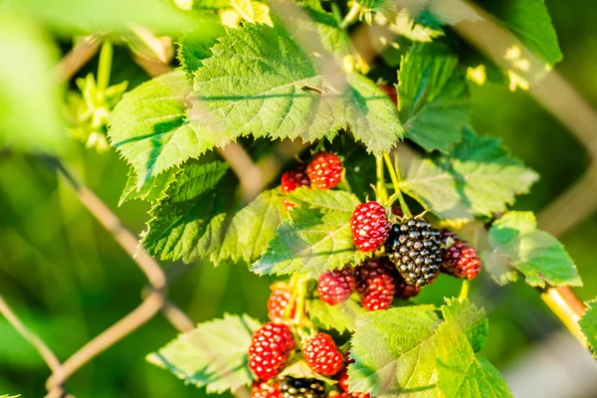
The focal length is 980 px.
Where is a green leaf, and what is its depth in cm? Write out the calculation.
Position in the image: (287, 93)
Opposite edges: (197, 73), (396, 114)
Apparent span = √((396 − 197)² + (114 − 73)²) = 203 px
Actual span ≈ 6.3 cm
Depth = focal length × actual span ÷ apparent span = 980 × 6.3 ÷ 203 = 30.4 cm
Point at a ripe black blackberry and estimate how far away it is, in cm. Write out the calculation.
Position in the image: (415, 251)
Opposite edges: (406, 220), (424, 285)
Apparent span = √((424 − 406)² + (285 − 220)²) = 67 px
Actual span ≈ 2.1 cm
Depth = focal length × actual span ÷ apparent span = 980 × 2.1 ÷ 67 = 30.7 cm
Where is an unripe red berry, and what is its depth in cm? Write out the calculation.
Position in the image: (270, 349)
Opposite edges: (258, 377), (281, 323)
Apparent span = √((281 − 258)² + (377 − 323)²) = 59 px
Actual span ≈ 2.0 cm
Depth = focal length × actual span ÷ apparent span = 980 × 2.0 ÷ 59 = 33.2 cm
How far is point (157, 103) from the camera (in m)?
0.314
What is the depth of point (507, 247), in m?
0.345
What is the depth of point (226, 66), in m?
0.297
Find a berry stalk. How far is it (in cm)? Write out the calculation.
Position in the image: (396, 184)
Opposite edges: (385, 152), (409, 217)
Apparent span = √((409 − 385)² + (217 − 152)²) = 69 px
Actual span ≈ 2.4 cm
Depth = focal length × actual span ÷ apparent span = 980 × 2.4 ÷ 69 = 34.1 cm
